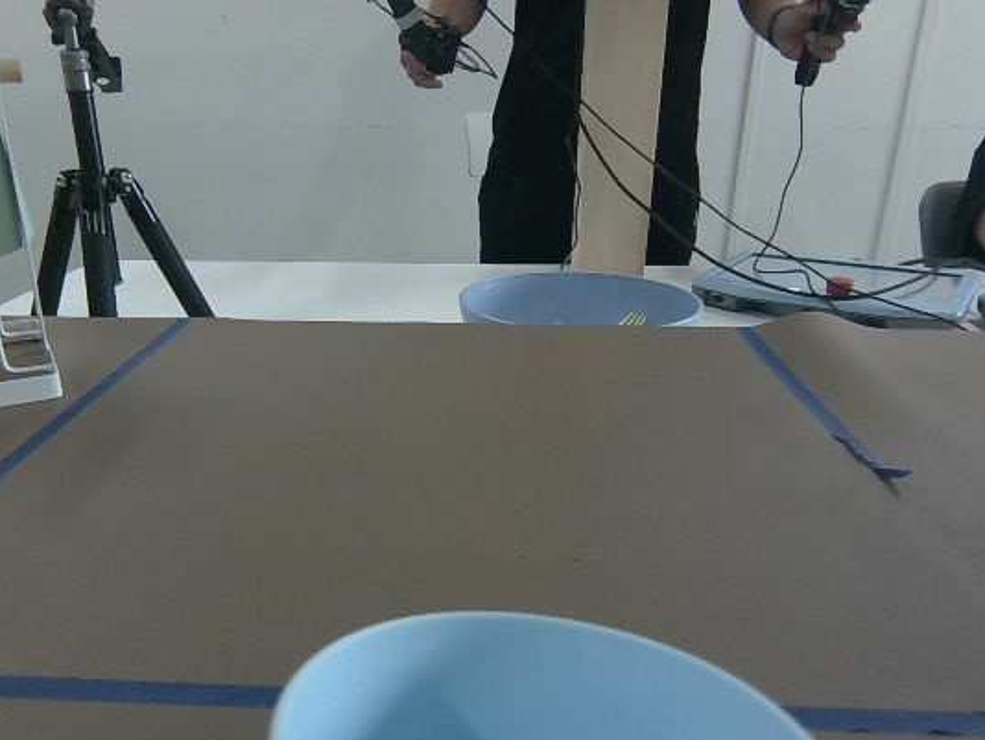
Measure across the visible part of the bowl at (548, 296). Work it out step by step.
True size ≈ 19.7 cm
Edge pixels: (460, 296), (698, 299)
Size in pixels = √((698 - 460)² + (299 - 296)²) = 238 px
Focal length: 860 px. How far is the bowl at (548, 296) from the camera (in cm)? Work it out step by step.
Distance from the camera = focal length · true size / size in pixels = 860 · 19.7 / 238 = 71.2 cm
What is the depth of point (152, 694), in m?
0.257
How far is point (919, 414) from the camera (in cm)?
45.6
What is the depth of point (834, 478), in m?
0.388
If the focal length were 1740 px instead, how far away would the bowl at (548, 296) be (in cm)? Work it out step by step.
Distance from the camera = focal length · true size / size in pixels = 1740 · 19.7 / 238 = 144.0 cm
